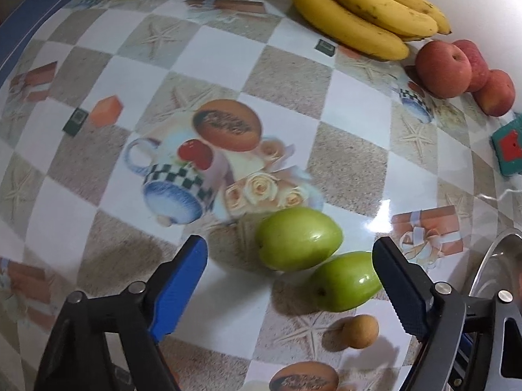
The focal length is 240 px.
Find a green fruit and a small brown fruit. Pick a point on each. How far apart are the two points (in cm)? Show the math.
Green fruit: at (298, 237), depth ≈ 12.6 cm
Small brown fruit: at (359, 331), depth ≈ 12.8 cm
Offset in the image plane ≈ 8.1 cm
Depth offset = 12.8 − 12.6 = 0.2 cm
Distance = √(offset in the image plane² + depth offset²) = √(8.1² + 0.2²) = 8.1 cm
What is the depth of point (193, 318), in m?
0.126
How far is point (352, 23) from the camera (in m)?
0.210
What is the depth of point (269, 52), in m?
0.201
